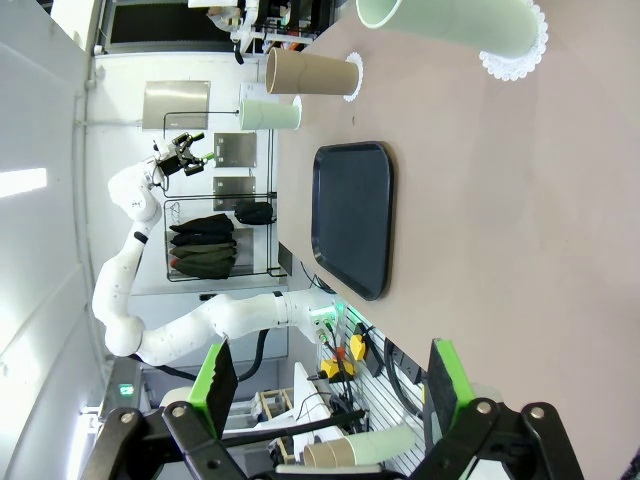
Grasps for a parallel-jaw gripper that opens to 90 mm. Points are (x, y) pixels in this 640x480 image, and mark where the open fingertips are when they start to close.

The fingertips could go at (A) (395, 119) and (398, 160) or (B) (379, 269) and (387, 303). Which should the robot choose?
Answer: B

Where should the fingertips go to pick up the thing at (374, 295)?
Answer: [[378, 135], [378, 159]]

